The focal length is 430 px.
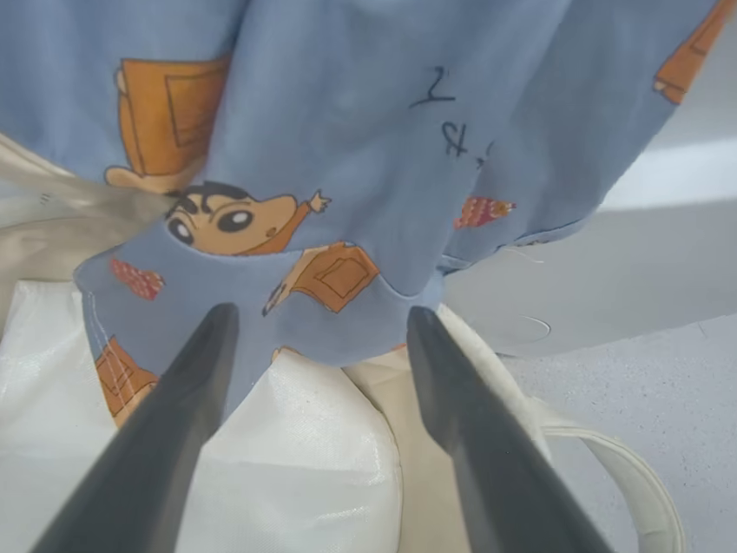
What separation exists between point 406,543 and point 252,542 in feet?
0.335

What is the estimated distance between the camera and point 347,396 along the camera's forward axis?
320 mm

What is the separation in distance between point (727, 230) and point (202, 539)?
1.134ft

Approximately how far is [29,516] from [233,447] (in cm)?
12.4

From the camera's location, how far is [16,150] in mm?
94

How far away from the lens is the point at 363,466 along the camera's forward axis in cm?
30.7

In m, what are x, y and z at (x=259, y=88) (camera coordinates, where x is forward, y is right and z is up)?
(0.088, -0.023, 0.040)

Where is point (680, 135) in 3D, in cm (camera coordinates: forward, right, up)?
(18.6, 13.2, 6.0)

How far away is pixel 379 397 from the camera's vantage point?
0.312 metres

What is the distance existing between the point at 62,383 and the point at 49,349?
0.94 inches

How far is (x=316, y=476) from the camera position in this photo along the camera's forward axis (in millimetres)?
300

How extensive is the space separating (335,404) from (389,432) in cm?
4.4

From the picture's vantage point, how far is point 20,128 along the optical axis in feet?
0.299

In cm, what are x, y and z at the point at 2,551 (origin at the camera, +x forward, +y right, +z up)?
(21.6, -20.7, -15.7)

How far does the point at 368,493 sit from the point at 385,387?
0.246ft

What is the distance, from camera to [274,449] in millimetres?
300

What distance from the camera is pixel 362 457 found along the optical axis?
1.017ft

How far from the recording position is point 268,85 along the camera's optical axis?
0.287ft
